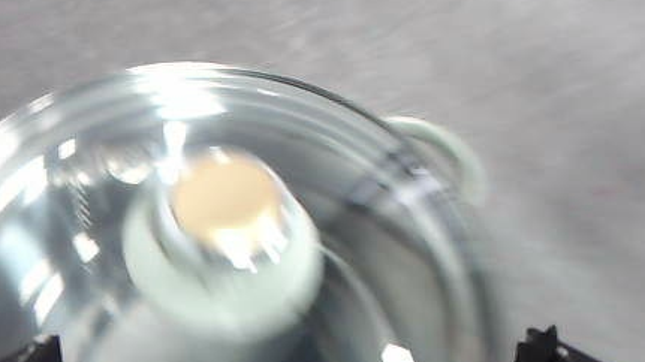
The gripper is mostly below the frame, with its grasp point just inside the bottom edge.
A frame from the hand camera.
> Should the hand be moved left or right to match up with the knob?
Left
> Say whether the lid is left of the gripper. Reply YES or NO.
YES
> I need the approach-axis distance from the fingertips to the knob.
About 98 mm
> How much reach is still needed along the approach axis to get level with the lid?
About 101 mm
